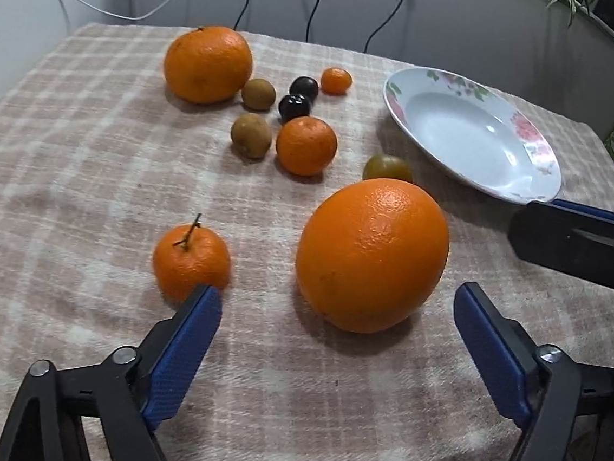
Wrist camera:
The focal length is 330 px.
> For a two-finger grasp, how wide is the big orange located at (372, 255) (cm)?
6.2
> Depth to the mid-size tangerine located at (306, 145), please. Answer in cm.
20.1
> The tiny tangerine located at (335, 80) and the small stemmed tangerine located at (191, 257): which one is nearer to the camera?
small stemmed tangerine
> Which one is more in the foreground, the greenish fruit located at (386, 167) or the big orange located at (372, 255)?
big orange
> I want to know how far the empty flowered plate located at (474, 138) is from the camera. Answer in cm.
30.1
